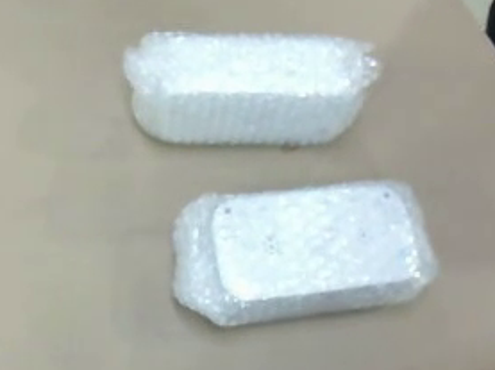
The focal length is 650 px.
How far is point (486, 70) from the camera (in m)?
0.523
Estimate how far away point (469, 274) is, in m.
0.461
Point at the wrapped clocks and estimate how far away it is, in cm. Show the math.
Pixel: (251, 90)
Edges: (129, 87), (366, 91)
Span in pixels = sqrt((366 - 129)**2 + (91 - 87)**2) = 237 px
True span ~ 16.6 cm
Depth = focal length * true span / span in pixels = 650 * 16.6 / 237 = 45.5 cm
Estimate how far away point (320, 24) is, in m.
0.532
